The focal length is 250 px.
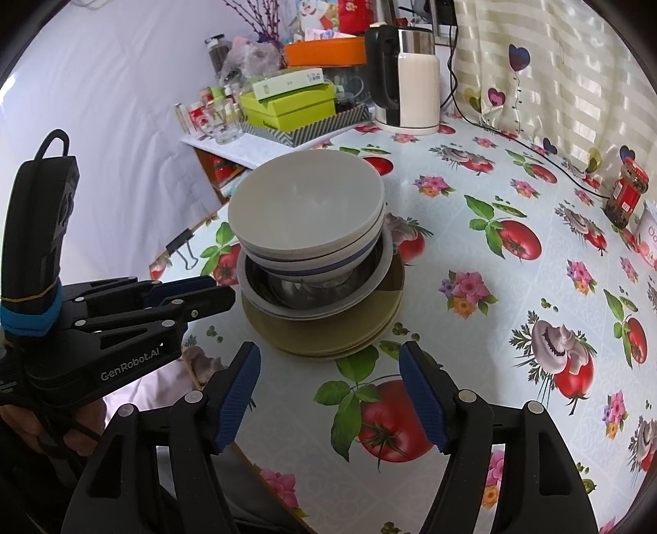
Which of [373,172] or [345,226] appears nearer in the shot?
[345,226]

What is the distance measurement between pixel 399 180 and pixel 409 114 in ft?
0.64

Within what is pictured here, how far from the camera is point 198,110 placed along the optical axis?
69.7 cm

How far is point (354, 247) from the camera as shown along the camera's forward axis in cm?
14.9

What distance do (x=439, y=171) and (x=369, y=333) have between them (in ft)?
0.98

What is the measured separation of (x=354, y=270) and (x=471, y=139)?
466mm

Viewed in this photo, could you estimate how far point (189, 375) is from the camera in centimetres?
21.3

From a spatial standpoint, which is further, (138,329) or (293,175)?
(293,175)

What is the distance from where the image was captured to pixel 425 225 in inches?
10.91

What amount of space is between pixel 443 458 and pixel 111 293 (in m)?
0.26

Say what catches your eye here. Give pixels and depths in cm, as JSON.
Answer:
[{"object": "steel-lined bowl", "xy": [311, 294], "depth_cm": 18.0}]

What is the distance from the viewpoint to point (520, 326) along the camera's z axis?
7.32 inches

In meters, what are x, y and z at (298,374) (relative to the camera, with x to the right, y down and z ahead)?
(-0.025, 0.080, 0.203)

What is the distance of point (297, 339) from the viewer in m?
0.19

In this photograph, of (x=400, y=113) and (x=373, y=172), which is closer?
(x=373, y=172)

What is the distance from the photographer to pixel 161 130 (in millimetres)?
720

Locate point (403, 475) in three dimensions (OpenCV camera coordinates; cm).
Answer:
(5.6, 14.5, 14.0)

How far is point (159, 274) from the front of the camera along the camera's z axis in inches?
12.27
